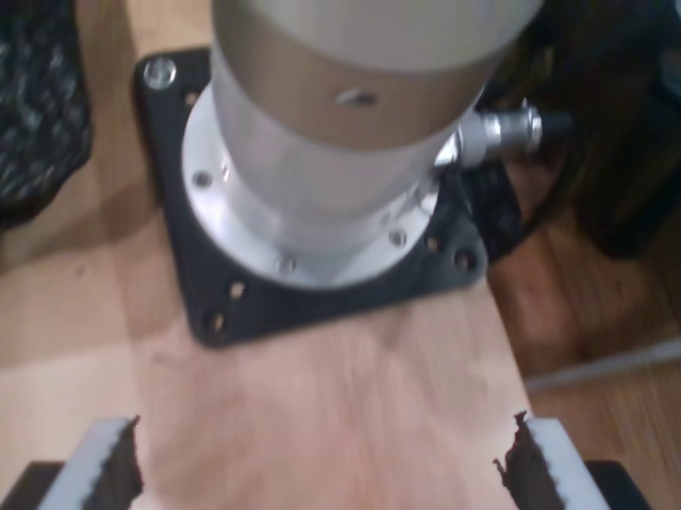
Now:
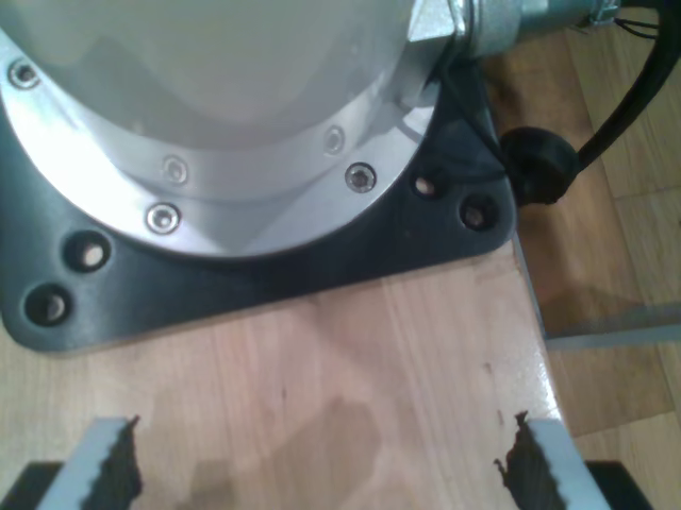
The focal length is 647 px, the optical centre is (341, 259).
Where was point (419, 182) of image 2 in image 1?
[429, 240]
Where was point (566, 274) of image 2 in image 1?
[523, 331]
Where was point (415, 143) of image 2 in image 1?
[427, 217]
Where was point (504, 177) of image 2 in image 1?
[479, 238]
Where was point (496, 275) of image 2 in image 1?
[478, 299]
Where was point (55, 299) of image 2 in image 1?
[218, 315]
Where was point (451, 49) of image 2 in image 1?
[449, 167]
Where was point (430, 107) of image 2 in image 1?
[434, 197]
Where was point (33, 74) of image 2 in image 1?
moved
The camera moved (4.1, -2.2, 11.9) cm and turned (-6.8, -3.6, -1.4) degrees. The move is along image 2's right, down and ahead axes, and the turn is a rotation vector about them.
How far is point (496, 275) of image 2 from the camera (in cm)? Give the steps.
In image 1: (478, 299)
Lens distortion: small
Without the rotation = (478, 299) rotated by (6.8, 3.6, 1.4) degrees = (521, 226)
Parallax in y = 226 - 275 = -49 px
Pixels from centre = 226 - 259 = -33 px
Depth = (focal length * move down - pixels from centre * move ahead) / parallax = (647 * (-2.2) - (-33) * 11.9) / (-49) = (-1423.4 - (-392.7)) / (-49) = -1030.7 / (-49) = 21.0 cm
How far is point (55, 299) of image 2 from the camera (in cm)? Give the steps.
In image 1: (218, 315)
Lens distortion: small
Without the rotation = (218, 315) rotated by (6.8, 3.6, 1.4) degrees = (260, 235)
Parallax in x = 260 - 55 = 205 px
Pixels from centre = 260 - 341 = -81 px
Depth = (focal length * move right - pixels from centre * move ahead) / parallax = (647 * 4.1 - (-81) * 11.9) / 205 = (2652.7 - (-963.9)) / 205 = 3616.6 / 205 = 17.6 cm
